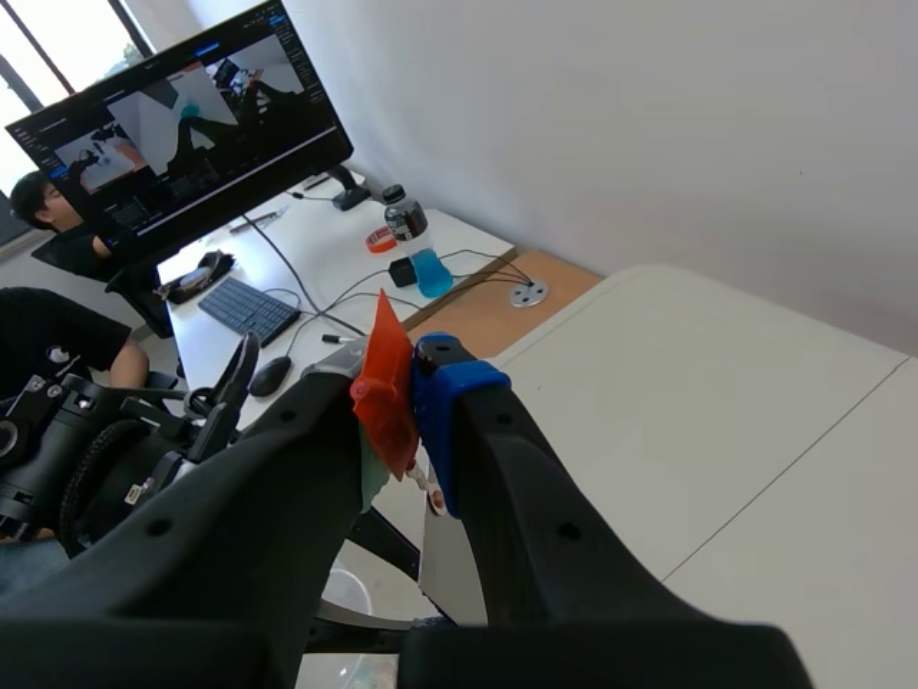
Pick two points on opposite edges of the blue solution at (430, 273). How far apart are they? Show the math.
True span ≈ 9.2 cm
Edge pixels: (420, 252), (441, 294)
Span in pixels = √((441 - 420)² + (294 - 252)²) = 47 px
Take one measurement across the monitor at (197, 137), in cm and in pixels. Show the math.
True span ≈ 59.3 cm
Edge pixels: (69, 200), (318, 79)
Span in pixels = √((318 - 69)² + (200 - 79)²) = 277 px
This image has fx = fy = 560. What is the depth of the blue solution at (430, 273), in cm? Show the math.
Depth = focal length · true span / span in pixels = 560 · 9.2 / 47 = 109.6 cm
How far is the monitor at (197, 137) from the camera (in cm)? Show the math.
Depth = focal length · true span / span in pixels = 560 · 59.3 / 277 = 119.9 cm
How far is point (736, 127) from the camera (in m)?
0.59
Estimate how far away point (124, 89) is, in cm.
113.3
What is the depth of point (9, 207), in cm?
266.8
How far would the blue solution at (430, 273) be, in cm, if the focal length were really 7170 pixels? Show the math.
Depth = focal length · true span / span in pixels = 7170 · 9.2 / 47 = 1403.5 cm
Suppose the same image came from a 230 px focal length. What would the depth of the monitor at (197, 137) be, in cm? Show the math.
Depth = focal length · true span / span in pixels = 230 · 59.3 / 277 = 49.2 cm
